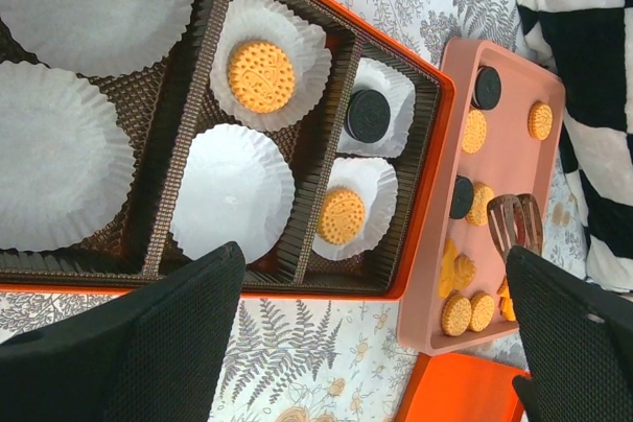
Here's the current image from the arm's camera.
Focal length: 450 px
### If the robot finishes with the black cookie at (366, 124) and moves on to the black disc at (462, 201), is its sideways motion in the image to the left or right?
right

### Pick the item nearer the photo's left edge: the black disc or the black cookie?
the black cookie

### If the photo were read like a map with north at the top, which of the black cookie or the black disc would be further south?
the black disc

